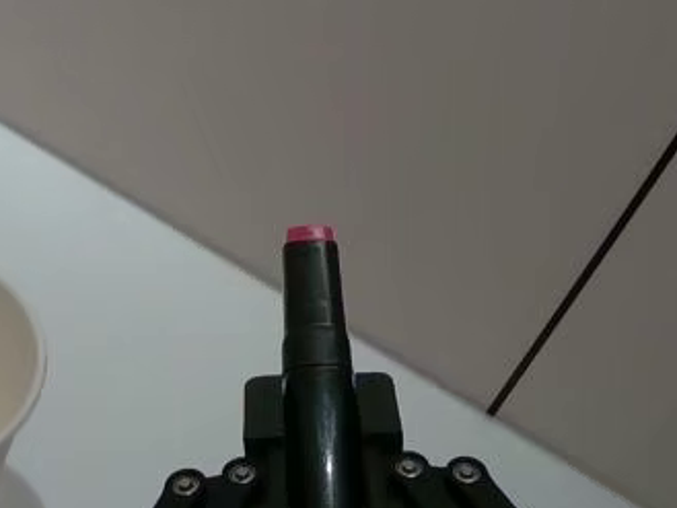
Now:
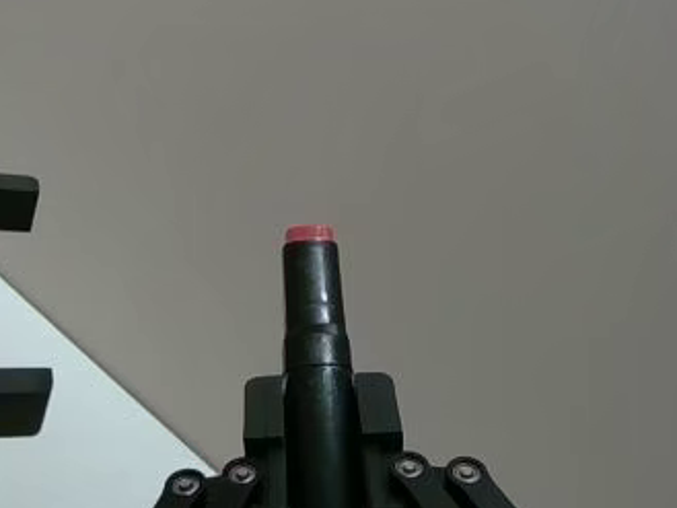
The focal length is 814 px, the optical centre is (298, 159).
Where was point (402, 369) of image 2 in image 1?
[150, 4]
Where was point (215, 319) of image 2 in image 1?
out of view
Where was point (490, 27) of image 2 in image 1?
out of view
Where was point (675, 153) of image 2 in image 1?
out of view
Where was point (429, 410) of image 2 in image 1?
[177, 37]
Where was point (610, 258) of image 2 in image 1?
out of view
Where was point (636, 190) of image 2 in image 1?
out of view
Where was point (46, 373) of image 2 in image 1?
out of view
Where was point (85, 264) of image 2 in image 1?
out of view
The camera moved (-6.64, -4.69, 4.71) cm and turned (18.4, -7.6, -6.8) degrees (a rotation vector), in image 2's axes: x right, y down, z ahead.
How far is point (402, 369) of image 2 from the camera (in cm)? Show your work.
Same point in image 1: (150, 4)
Lens distortion: small
With the camera's turn undone = (150, 4) rotated by (-18.4, 7.6, 6.8) degrees = (265, 258)
Parallax in x = 265 − 402 = -137 px
Pixels from centre = 265 − 298 = -33 px
Depth = (focal length × move right − pixels from centre × move ahead) / parallax = (814 × (-6.64) − (-33) × 4.71) / (-137) = (-5404.96 − (-155.43)) / (-137) = -5249.53 / (-137) = 38.3 cm
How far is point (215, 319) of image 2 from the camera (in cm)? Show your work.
Same point in image 1: out of view, so can't triangulate
Estimated depth ≈ 44.4 cm
